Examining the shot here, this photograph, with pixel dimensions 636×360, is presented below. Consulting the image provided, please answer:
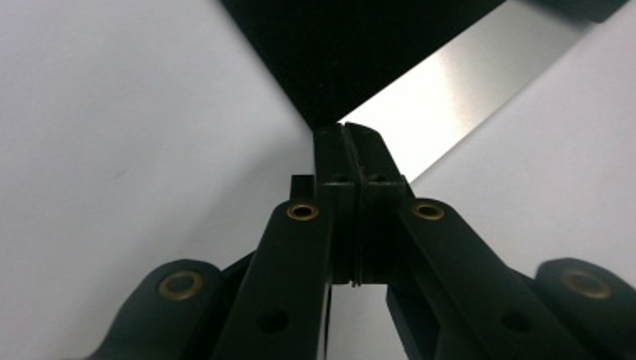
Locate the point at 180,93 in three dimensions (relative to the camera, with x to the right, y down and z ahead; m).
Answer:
(-0.038, -0.024, 0.102)

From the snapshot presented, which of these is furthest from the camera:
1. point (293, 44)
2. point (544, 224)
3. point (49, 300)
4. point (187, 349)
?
point (544, 224)

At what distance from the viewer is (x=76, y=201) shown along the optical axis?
9.2 cm

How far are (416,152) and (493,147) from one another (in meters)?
0.03

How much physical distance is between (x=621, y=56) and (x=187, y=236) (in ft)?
0.60

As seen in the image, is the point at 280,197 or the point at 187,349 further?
the point at 280,197

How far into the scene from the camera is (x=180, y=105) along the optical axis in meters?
0.10

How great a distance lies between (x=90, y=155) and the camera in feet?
0.31

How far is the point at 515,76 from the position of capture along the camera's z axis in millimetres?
134

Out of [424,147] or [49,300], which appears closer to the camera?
[49,300]

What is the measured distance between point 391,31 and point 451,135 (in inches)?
1.61

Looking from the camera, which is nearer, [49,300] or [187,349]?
[187,349]

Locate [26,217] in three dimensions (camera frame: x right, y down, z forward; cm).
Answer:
(-7.1, 0.9, 8.9)

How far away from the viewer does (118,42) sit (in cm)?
9.8

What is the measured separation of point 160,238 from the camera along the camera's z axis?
0.10m

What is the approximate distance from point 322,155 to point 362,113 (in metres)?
0.04

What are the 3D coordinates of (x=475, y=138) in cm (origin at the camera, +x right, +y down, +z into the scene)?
(5.5, -1.5, 12.7)

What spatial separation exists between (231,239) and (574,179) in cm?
12.9

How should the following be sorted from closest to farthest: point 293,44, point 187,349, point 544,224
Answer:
point 187,349, point 293,44, point 544,224

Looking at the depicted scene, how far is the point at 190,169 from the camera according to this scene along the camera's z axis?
0.10 m

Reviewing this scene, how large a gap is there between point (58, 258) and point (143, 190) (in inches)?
0.99

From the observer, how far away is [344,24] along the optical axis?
116 mm

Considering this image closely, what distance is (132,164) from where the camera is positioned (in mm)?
97
